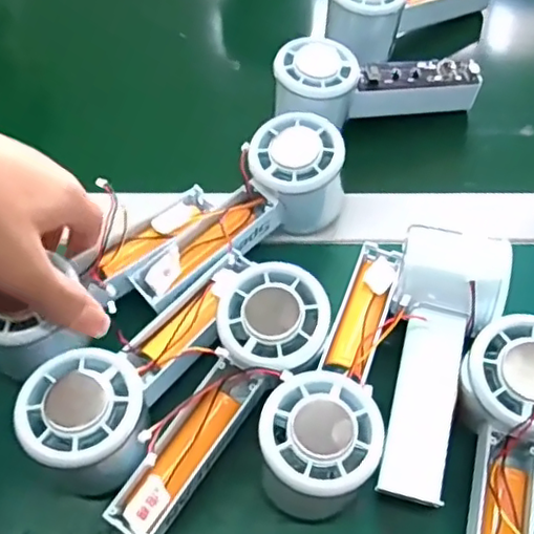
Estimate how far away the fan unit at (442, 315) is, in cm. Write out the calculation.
Opposite edges: (467, 233), (405, 499)
True size ~ 14.7 cm
Apparent size = sqrt((467 - 405)**2 + (499 - 233)**2) = 273 px
Focal length ~ 630 px
Distance = focal length * true size / apparent size = 630 * 14.7 / 273 = 33.9 cm
